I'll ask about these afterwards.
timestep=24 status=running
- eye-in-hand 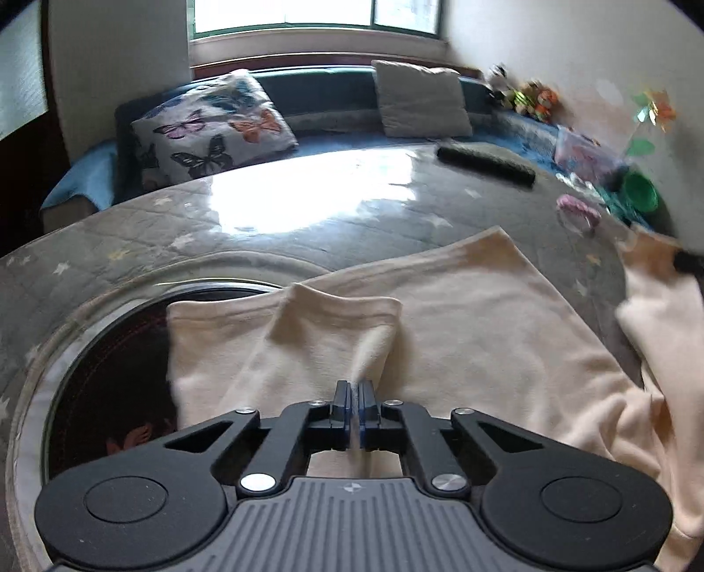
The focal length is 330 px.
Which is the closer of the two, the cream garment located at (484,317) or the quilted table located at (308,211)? the cream garment
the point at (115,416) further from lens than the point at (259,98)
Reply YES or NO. NO
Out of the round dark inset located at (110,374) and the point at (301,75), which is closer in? the round dark inset located at (110,374)
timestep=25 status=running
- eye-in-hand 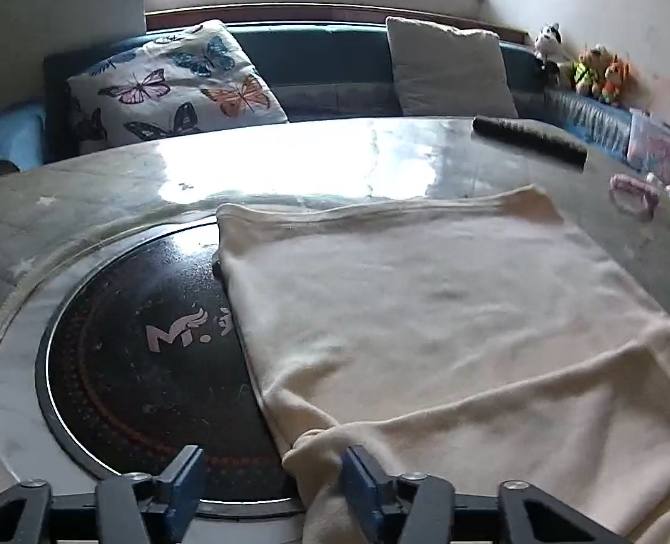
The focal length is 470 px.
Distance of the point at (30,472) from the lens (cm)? 15.9 cm
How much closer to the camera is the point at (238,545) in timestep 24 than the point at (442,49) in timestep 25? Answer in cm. 181.0 cm
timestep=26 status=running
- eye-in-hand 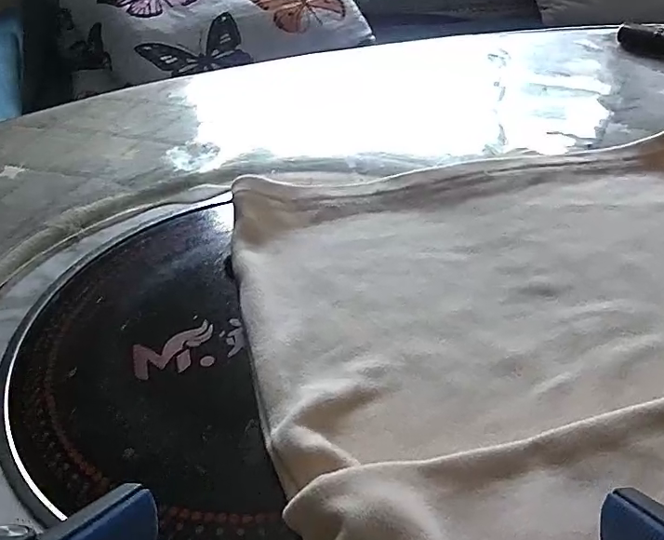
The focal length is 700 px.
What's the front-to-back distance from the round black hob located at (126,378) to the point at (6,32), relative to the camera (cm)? 115.6 cm
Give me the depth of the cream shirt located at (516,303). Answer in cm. 28.7 cm
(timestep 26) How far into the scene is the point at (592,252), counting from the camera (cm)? 31.0 cm
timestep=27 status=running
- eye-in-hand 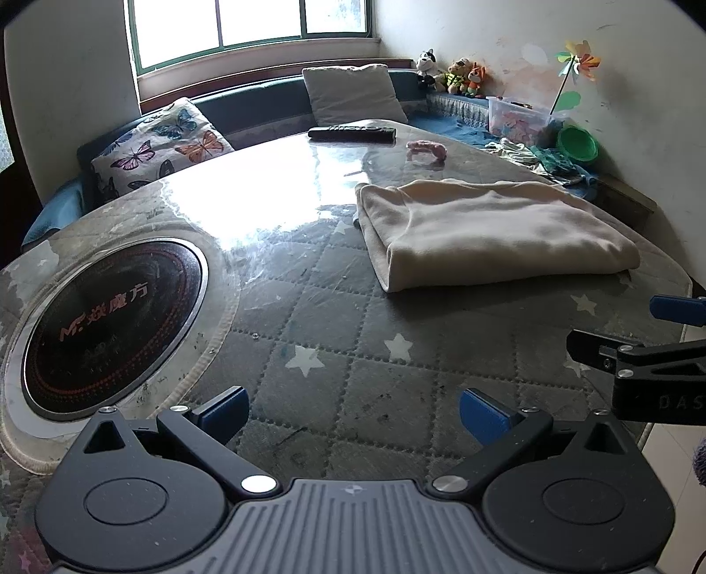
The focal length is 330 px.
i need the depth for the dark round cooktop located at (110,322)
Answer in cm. 23.9 cm
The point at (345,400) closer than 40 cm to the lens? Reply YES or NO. YES
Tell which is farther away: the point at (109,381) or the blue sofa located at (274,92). the blue sofa located at (274,92)
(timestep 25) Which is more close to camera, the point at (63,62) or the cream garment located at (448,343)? the cream garment located at (448,343)
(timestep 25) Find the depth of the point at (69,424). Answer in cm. 18.4 cm
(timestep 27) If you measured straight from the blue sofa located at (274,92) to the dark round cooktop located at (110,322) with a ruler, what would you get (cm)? 185.8 cm
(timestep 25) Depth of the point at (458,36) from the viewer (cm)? 185.2 cm
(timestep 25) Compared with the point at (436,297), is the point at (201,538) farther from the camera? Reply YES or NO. NO
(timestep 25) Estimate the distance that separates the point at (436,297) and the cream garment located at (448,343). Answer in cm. 4.0 cm
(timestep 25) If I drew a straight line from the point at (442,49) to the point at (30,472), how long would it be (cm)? 209.7 cm
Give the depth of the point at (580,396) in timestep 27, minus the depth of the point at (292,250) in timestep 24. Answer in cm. -10.0 cm
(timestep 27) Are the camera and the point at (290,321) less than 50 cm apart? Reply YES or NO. YES
